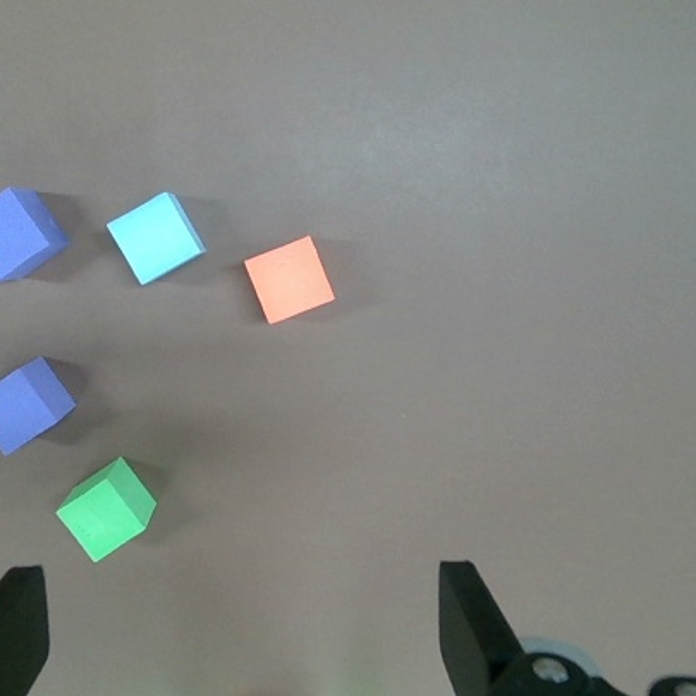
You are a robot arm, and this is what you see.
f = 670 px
> Someone behind the camera is looking at the orange cube at (289, 279). Which way should they turn their head to see the light blue block at (155, 236), left or right?
[A] left
[B] right
A
> Tap the light blue block at (155, 236) on its right side, camera view. Does the light blue block at (155, 236) end up closer or farther, relative to the orange cube at (289, 279)?
[A] farther
[B] closer
A
